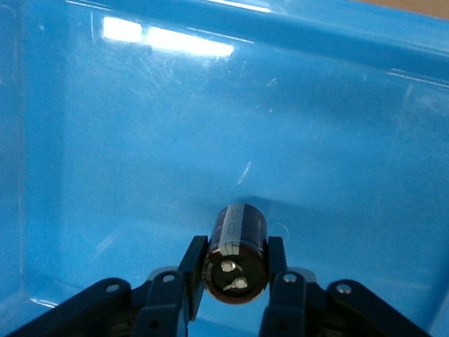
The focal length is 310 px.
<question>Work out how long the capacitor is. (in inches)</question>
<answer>2.0 in</answer>
